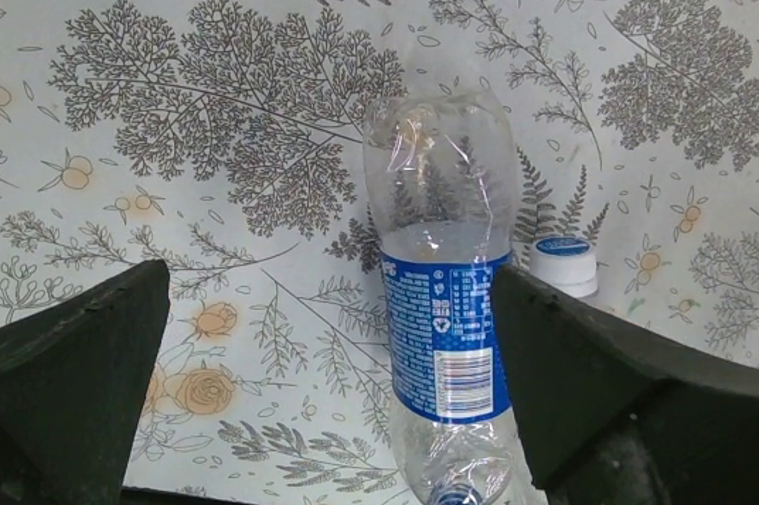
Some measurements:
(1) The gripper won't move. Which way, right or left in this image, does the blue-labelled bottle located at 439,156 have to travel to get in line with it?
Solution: left
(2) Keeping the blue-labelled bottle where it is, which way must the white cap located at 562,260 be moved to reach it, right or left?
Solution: left
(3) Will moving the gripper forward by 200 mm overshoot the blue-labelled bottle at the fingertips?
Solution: yes
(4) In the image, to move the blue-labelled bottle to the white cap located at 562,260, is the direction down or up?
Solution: down
